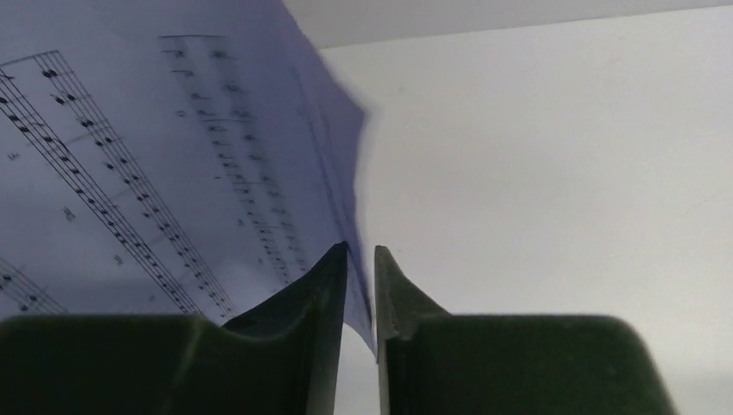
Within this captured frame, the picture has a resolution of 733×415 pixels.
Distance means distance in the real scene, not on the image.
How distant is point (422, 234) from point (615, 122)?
18.7 centimetres

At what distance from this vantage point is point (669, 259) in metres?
0.270

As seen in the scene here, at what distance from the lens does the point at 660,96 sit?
310 mm

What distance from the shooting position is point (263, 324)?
71 mm

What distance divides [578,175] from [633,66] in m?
0.116

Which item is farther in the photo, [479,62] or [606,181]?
[479,62]

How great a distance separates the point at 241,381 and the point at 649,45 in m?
0.417

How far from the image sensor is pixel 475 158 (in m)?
0.326

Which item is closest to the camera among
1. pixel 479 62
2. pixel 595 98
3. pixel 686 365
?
pixel 686 365

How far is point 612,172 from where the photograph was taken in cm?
29.8

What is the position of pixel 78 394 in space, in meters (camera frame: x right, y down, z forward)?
(-0.023, 0.015, 0.029)

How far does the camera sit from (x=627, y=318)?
0.865 ft

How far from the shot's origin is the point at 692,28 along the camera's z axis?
0.324 m

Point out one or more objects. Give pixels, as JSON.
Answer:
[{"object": "lavender printed music sheet", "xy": [173, 156]}]

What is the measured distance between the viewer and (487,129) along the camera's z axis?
33.3 cm

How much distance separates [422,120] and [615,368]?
33.3 cm

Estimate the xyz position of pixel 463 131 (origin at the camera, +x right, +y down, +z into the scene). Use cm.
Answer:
(8.1, -6.6, 33.6)

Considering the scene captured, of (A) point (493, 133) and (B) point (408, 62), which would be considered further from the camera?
(B) point (408, 62)
